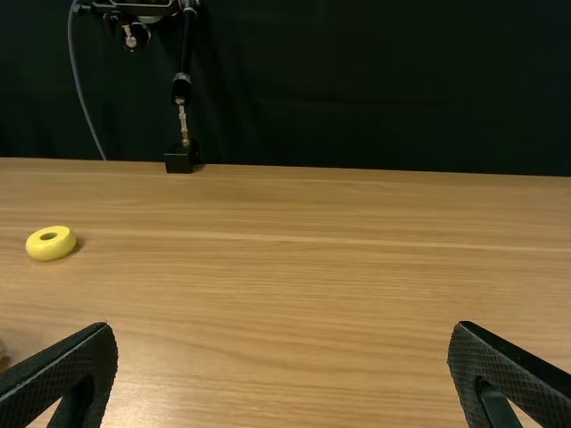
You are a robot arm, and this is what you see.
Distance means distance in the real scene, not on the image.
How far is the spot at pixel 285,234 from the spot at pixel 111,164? 39.2cm.
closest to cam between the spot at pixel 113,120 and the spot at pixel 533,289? The spot at pixel 533,289.
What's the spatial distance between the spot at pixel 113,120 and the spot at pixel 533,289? 74.3cm.
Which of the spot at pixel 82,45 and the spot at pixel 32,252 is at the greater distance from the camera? The spot at pixel 82,45.
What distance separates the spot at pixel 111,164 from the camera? 63.3cm.
